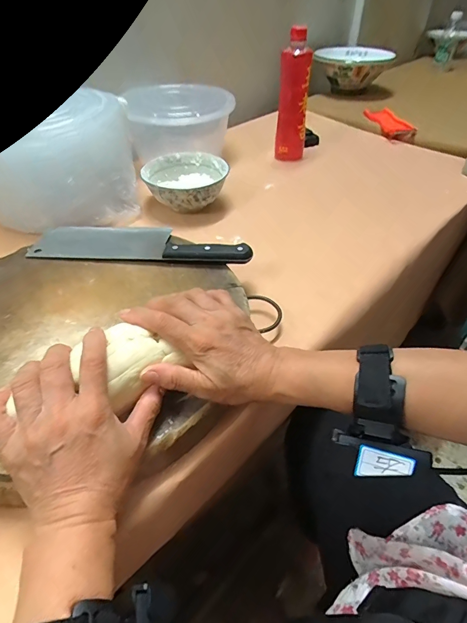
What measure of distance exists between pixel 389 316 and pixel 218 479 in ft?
2.558

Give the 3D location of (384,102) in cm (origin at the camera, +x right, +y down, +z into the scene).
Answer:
(45.4, -62.8, 113.0)

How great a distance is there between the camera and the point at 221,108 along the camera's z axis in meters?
0.786

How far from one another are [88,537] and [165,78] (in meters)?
1.462

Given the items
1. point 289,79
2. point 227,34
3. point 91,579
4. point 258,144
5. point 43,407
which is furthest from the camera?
point 227,34

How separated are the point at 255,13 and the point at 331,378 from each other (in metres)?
1.209

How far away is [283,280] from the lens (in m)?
0.648

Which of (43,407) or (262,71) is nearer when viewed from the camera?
(43,407)

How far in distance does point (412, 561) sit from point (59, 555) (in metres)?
0.293

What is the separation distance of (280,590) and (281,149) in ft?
3.208

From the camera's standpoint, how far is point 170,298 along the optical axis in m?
0.339

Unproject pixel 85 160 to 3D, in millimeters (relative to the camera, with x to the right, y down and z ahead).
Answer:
(-220, -223, 556)

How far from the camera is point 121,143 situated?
0.611m

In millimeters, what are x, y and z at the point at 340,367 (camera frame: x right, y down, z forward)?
(87, 45, 303)

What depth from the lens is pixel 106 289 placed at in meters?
0.444

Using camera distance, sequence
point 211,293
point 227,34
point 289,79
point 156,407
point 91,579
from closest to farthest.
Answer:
point 91,579, point 156,407, point 211,293, point 289,79, point 227,34

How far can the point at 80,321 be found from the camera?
40.5 centimetres

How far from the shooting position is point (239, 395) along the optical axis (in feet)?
1.038

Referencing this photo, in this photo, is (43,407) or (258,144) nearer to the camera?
(43,407)

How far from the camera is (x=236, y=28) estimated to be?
45.83 inches

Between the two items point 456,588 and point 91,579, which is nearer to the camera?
point 91,579

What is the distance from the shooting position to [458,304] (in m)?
0.895

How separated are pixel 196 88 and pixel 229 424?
0.698 m
